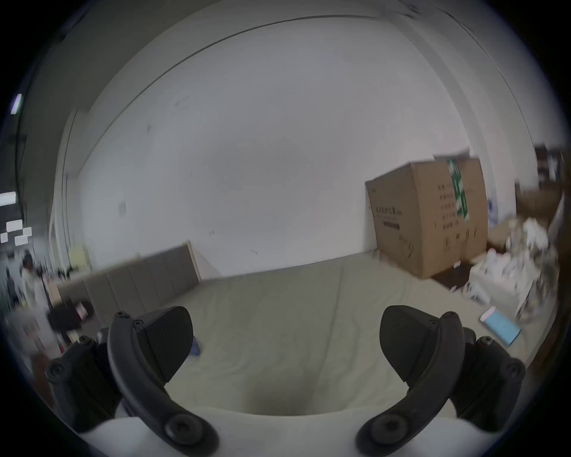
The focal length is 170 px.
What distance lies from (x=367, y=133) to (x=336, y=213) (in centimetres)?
67.1

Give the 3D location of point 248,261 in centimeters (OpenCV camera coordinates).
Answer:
(-29.0, 25.6, 128.2)

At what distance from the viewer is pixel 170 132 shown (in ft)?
4.010

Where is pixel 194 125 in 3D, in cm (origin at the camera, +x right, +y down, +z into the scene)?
(-81.6, -93.0, 119.4)

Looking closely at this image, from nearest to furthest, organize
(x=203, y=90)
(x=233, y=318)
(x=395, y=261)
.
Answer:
(x=233, y=318), (x=395, y=261), (x=203, y=90)

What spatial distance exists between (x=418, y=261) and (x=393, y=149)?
0.937 m

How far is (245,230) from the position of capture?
1258mm

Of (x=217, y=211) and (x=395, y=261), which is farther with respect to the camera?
(x=217, y=211)

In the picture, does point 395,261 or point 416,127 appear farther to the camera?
point 416,127

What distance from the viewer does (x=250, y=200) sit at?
122.5 centimetres

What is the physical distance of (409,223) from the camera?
583 millimetres

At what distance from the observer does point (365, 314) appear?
0.486 m

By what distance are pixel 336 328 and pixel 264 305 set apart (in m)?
0.364

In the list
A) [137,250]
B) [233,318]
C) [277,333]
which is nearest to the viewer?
[277,333]

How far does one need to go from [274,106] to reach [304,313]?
54.90 inches

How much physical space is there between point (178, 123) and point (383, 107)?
1834mm

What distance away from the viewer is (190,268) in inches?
51.20

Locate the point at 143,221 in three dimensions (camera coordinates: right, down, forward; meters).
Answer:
(-1.483, -0.076, 1.357)

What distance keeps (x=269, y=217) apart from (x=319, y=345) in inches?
37.21

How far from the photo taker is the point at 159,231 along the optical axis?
4.417 ft

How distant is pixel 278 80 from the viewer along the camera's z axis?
106.7cm

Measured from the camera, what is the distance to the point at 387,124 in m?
1.011

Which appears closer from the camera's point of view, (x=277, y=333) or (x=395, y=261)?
(x=277, y=333)
